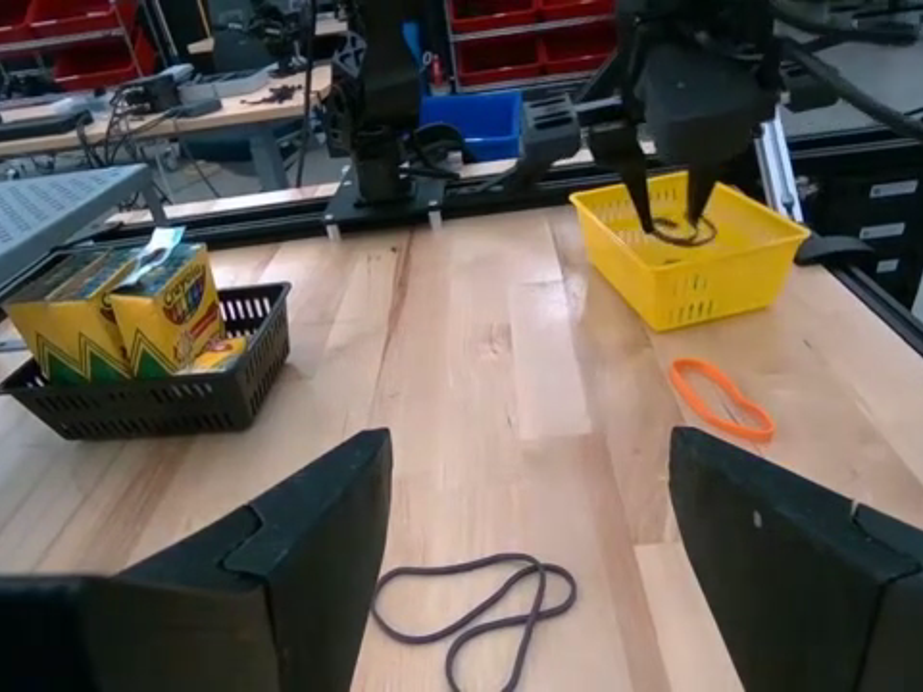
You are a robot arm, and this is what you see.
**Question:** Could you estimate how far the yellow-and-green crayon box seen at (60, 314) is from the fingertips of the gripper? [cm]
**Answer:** roughly 35.4 cm

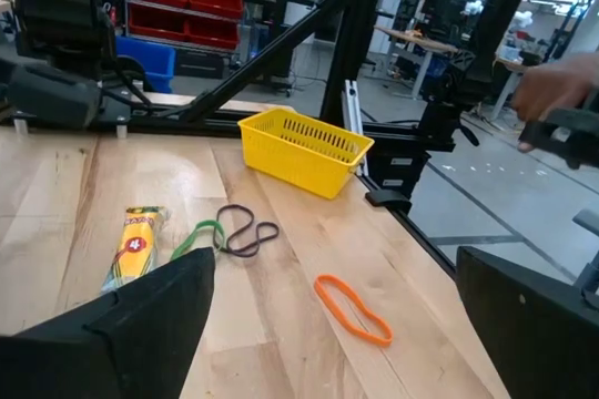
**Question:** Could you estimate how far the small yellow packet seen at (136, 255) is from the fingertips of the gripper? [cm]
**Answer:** roughly 19.6 cm

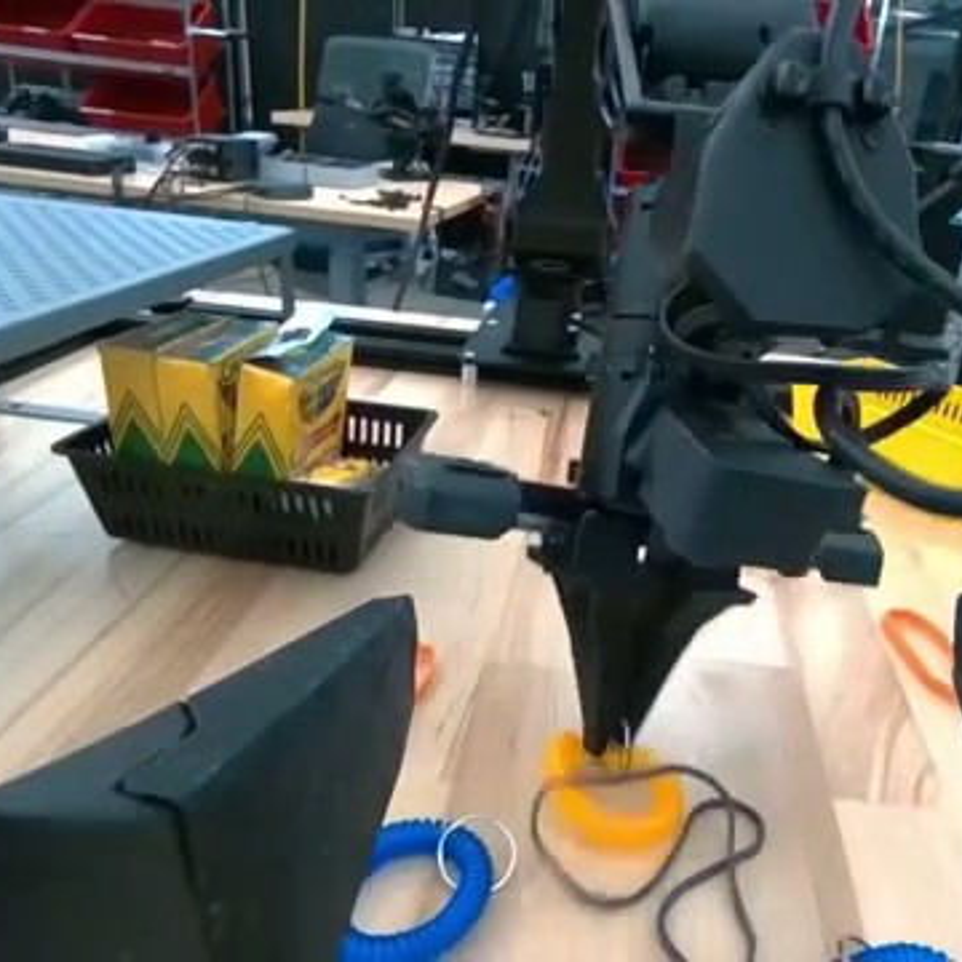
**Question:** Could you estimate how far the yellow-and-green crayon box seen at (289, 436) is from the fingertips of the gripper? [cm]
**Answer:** roughly 33.5 cm

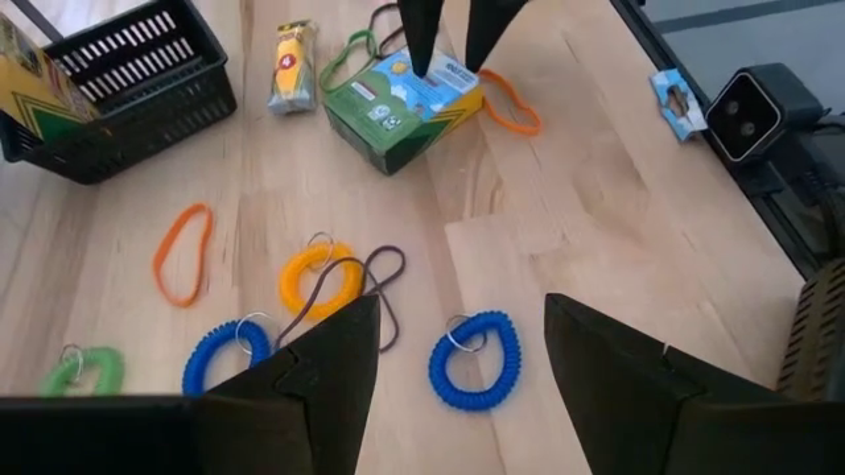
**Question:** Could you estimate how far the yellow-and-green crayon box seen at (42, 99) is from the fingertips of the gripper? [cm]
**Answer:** roughly 33.9 cm

